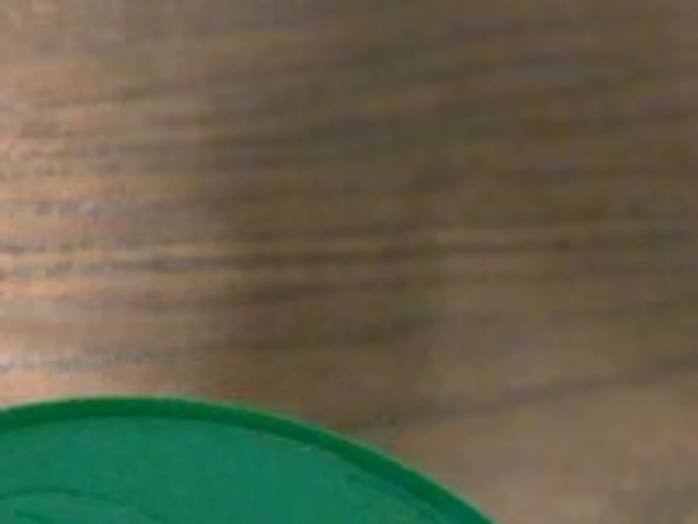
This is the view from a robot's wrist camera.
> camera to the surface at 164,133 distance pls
About 23.9 centimeters
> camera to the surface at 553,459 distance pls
About 23.8 centimeters
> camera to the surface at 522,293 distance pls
About 24.3 centimeters
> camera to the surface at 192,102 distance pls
About 24.1 centimeters
